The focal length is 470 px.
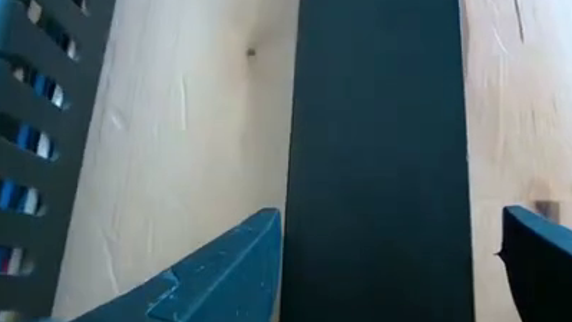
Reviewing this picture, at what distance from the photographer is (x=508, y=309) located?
119 mm

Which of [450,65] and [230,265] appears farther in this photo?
[450,65]

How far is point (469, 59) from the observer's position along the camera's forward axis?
0.456 ft

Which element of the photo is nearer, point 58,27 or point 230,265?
point 230,265

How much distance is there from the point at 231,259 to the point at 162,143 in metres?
0.073

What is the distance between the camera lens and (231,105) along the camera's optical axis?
14.2cm

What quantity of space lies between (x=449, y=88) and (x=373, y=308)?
0.219ft

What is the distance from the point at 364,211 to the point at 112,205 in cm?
7.0

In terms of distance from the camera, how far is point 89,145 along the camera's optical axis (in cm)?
14.3

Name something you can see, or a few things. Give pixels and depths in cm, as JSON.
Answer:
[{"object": "strip", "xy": [380, 108], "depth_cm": 13.4}]

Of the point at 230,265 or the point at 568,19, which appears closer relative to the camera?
the point at 230,265

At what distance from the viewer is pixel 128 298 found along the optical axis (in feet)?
0.219

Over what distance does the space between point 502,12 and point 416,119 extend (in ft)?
0.164

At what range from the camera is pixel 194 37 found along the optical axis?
0.149 m

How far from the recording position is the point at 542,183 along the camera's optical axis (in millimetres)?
127

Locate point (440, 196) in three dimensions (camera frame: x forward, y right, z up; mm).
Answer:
(125, 43, -10)

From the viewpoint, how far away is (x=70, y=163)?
0.447 feet

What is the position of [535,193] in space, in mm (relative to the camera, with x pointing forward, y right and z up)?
(126, 72, -10)
